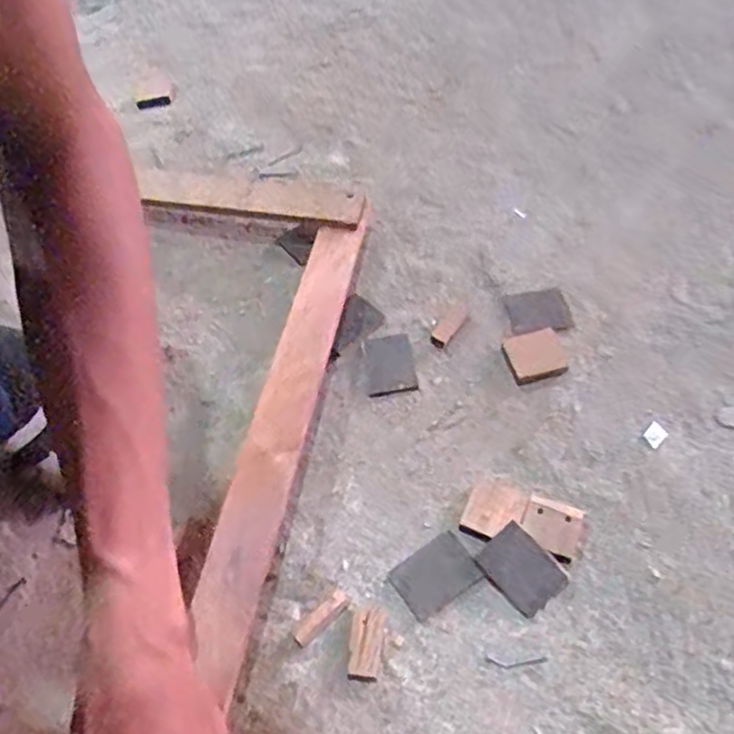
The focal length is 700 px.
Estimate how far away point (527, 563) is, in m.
0.426
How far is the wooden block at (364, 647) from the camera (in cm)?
40.8
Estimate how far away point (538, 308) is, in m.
0.538
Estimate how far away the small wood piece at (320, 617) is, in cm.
41.9
